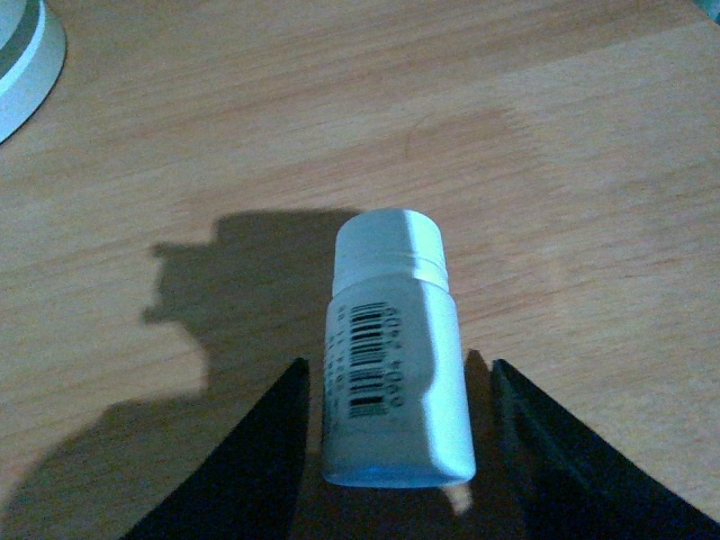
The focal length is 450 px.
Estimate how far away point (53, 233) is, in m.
0.14
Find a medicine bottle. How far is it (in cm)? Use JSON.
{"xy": [394, 372], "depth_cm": 8.4}
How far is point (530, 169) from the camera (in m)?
0.14
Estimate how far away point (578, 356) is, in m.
0.11
